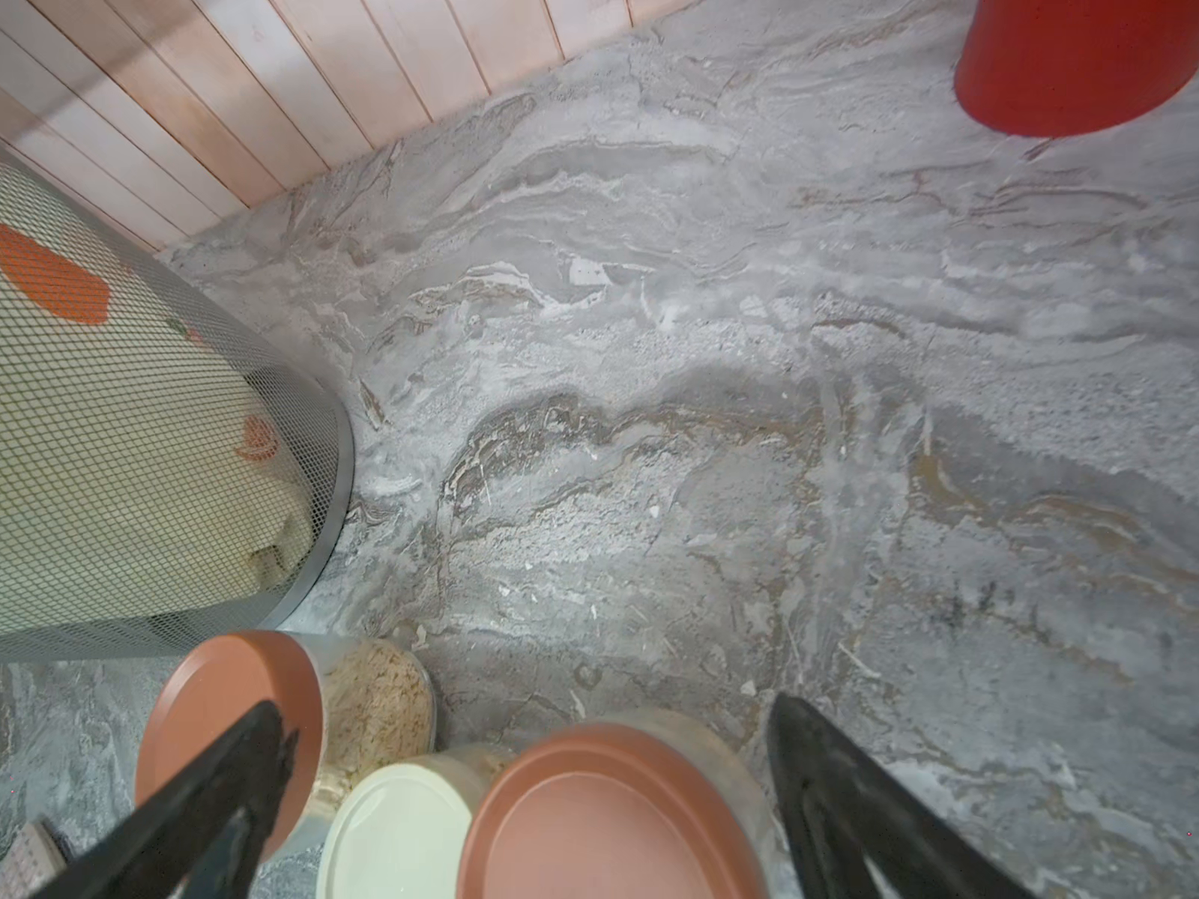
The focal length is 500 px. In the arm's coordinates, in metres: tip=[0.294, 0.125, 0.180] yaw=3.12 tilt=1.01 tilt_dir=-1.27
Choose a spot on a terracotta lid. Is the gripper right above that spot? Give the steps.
Terracotta lid: at (599, 819)
Spot straight below the gripper: (638, 725)
Gap right in the image ≈ -0.012 m
Gap up in the image ≈ -0.022 m
Image right, in the arm's axes = (cos(yaw), sin(yaw)) = (cos(3.12), sin(3.12)) = (-1.000, 0.022)
Image up, in the arm's axes = (-sin(yaw), cos(yaw)) = (-0.022, -1.000)
Move = gap right × image right + gap up × image up = -0.012 × (-1.000, 0.022) + (-0.022) × (-0.022, -1.000) = (0.012, 0.022) m
New position = tip + move = (0.294, 0.125) + (0.012, 0.022) = (0.306, 0.147) m
Length of the move = √(0.012² + 0.022²) = 0.025 m
Lined up (within 0.02 m)? 0.025 ≥ 0.02, so no
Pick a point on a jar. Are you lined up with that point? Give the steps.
Jar: at (350, 691)
Spot straight below the gripper: (638, 725)
Gap right in the image ≈ -0.149 m
Gap up in the image ≈ 0.011 m
Image right, in the arm's axes = (cos(yaw), sin(yaw)) = (cos(3.12), sin(3.12)) = (-1.000, 0.022)
Image up, in the arm's axes = (-sin(yaw), cos(yaw)) = (-0.022, -1.000)
Move = gap right × image right + gap up × image up = -0.149 × (-1.000, 0.022) + 0.011 × (-0.022, -1.000) = (0.149, -0.014) m
New position = tip + move = (0.294, 0.125) + (0.149, -0.014) = (0.443, 0.111) m
Length of the move = √(0.149² + (-0.014)²) = 0.150 m
Lined up (within 0.02 m)? 0.150 ≥ 0.02, so no
